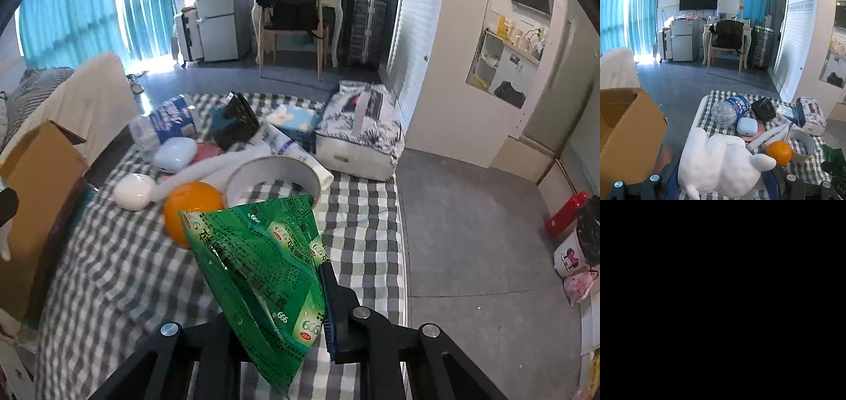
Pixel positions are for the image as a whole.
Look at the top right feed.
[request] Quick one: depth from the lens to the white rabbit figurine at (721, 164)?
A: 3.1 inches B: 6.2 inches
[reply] A
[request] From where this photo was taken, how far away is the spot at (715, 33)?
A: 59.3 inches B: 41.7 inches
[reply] A
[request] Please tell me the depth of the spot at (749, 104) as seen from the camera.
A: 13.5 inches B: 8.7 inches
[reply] A
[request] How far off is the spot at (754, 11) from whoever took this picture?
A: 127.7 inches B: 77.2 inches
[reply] B
